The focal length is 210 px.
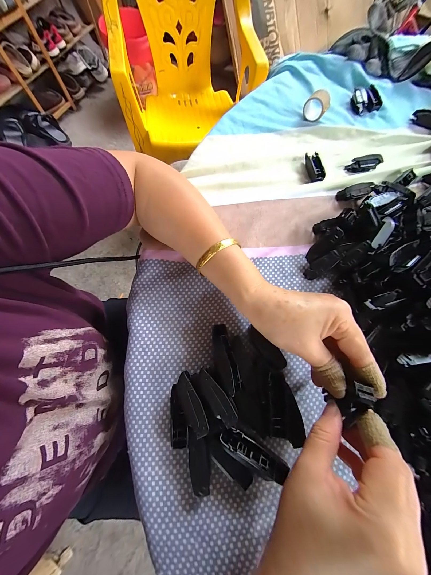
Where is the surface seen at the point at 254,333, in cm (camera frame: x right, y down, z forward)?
(4.6, 5.3, 23.7)

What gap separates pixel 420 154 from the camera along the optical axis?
0.33 metres

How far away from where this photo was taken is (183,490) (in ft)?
0.64

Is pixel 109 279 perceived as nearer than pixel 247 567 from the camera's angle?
No

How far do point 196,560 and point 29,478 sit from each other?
6.26 inches

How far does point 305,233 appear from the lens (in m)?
0.28

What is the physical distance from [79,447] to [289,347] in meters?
0.23

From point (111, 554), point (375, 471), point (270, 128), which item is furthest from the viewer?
point (111, 554)

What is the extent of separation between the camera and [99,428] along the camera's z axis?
24.1 centimetres

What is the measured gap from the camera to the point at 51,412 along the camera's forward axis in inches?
7.94

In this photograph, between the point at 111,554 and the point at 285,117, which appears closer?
the point at 285,117

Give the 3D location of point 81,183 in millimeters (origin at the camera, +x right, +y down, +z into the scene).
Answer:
(-119, -93, 183)

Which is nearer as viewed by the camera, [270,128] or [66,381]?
[66,381]

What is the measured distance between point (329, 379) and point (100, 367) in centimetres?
24.9

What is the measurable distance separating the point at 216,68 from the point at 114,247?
5.414 feet

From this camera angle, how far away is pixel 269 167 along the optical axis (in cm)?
31.2

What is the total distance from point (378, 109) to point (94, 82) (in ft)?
7.03

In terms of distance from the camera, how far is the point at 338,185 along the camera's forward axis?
294 mm

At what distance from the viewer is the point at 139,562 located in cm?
76.2

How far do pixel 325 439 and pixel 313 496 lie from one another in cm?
3.5

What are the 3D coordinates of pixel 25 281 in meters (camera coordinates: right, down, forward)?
(-0.167, -0.005, 0.180)

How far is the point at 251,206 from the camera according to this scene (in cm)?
28.2

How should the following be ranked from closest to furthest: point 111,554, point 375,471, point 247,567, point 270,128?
point 375,471 → point 247,567 → point 270,128 → point 111,554
